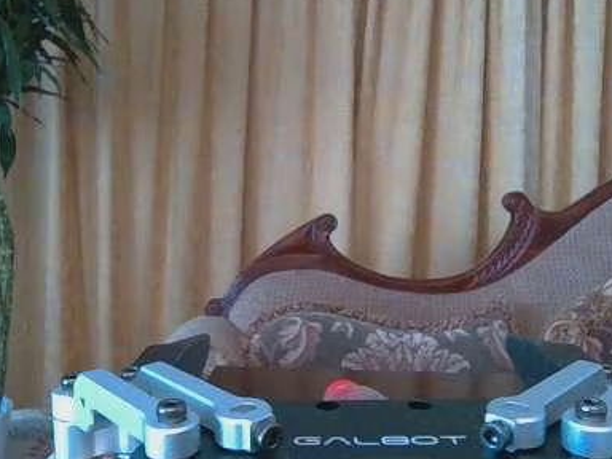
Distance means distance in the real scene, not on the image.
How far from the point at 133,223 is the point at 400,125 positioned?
108.0 cm

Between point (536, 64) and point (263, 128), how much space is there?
1.052 meters

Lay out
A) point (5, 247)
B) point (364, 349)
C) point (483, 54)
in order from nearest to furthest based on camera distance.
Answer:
point (364, 349)
point (5, 247)
point (483, 54)

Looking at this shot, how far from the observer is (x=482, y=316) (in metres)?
1.674

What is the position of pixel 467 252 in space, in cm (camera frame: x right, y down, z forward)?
(60.5, 8.5, 233.7)

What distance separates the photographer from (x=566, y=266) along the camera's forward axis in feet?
5.839

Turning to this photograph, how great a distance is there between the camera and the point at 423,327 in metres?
1.665

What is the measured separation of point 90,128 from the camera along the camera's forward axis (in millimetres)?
2383

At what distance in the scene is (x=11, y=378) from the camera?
8.062ft

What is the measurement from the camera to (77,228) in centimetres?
241.4

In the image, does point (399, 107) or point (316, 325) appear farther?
point (399, 107)

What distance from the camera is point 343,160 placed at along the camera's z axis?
233.8 centimetres

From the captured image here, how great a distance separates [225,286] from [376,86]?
37.28 inches

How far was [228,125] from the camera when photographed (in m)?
2.369

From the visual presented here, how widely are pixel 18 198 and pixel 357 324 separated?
1.489 m

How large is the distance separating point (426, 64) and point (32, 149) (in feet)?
4.966

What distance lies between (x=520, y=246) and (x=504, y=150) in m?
0.581

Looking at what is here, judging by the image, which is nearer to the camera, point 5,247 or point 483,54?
point 5,247

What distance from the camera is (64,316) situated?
2.421 metres

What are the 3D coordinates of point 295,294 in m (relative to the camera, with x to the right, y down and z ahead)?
(-0.028, 0.179, 1.774)

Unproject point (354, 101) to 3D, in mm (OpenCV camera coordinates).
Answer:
(183, -482, 2335)

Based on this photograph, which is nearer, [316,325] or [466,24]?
[316,325]

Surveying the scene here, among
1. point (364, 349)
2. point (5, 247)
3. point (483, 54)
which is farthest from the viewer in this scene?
point (483, 54)
